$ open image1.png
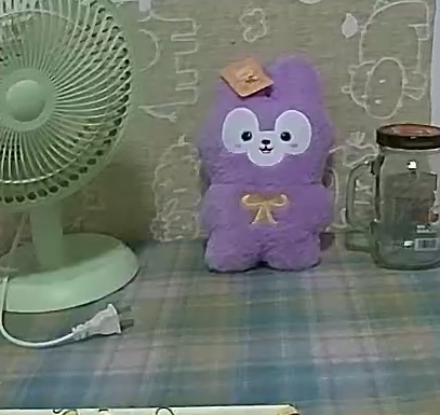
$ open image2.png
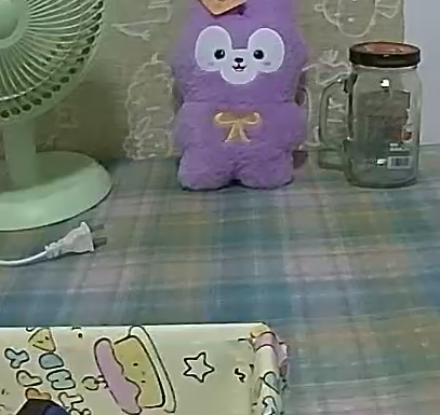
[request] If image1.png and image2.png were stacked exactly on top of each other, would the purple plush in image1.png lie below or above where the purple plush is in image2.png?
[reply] Below.
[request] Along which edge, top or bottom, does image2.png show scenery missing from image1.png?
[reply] Bottom.
